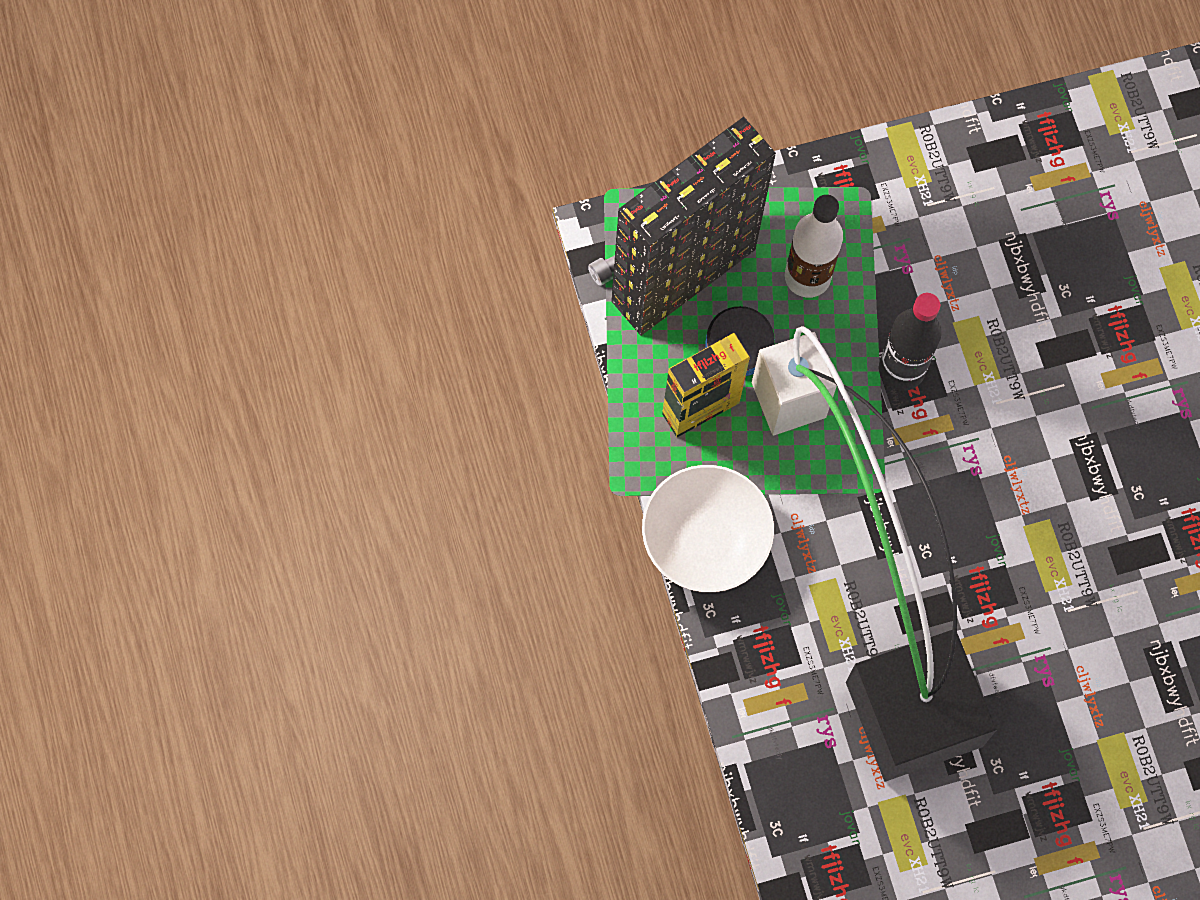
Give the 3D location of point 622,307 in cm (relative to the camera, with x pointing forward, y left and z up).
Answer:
(337.1, -2.8, 18.0)

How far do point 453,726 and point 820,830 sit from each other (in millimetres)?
1065

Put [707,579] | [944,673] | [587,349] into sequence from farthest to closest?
[587,349], [707,579], [944,673]

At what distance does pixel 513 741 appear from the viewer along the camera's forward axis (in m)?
4.14

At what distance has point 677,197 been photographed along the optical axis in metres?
3.11

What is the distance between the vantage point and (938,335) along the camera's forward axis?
3.24 meters

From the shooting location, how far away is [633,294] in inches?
129.44

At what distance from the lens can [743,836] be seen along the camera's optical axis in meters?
3.20

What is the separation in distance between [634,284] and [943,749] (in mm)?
671

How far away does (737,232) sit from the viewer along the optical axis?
10.820 ft

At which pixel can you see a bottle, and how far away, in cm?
[815, 249], 326.4 cm

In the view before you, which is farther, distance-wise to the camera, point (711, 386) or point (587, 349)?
point (587, 349)

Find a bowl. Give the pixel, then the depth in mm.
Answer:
(708,528), 3310 mm

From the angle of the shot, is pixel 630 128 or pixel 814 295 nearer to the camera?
pixel 814 295

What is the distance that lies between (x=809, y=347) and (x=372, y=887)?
1289 mm

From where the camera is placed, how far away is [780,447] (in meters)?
3.35

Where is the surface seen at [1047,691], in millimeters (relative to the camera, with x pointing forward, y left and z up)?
(3262, -546, -295)

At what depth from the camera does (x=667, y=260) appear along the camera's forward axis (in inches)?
125.51

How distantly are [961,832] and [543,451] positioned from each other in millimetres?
1282
